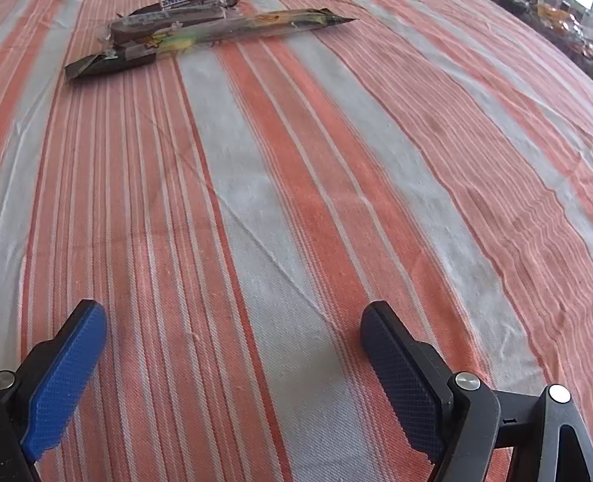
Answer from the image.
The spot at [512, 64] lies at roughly 288 millimeters from the camera.
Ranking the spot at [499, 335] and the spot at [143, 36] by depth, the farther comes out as the spot at [143, 36].
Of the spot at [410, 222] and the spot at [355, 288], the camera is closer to the spot at [355, 288].
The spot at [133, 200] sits 141 millimeters from the camera.
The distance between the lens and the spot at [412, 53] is 253 millimeters.
